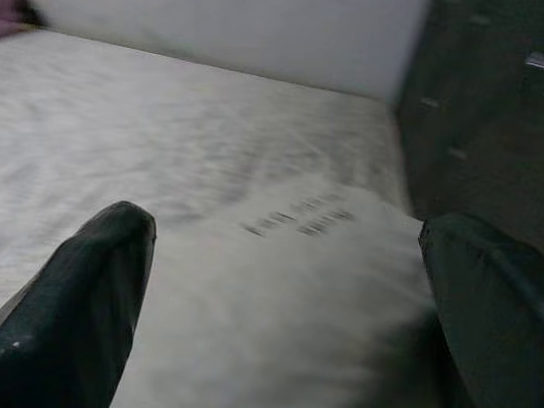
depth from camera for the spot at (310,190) around 55.8 cm
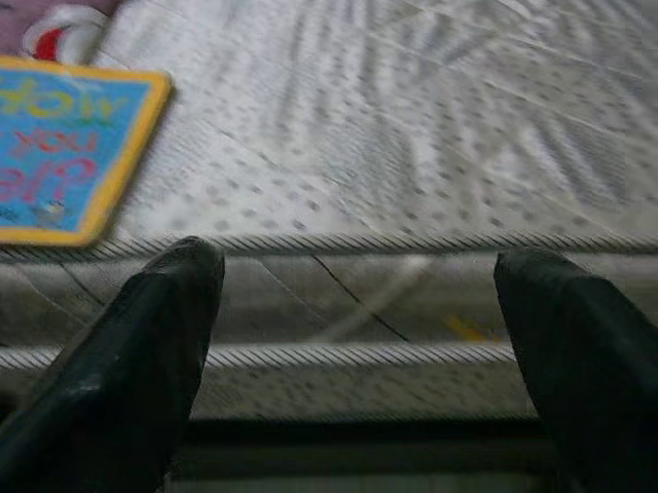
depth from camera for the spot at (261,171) around 28.2 cm
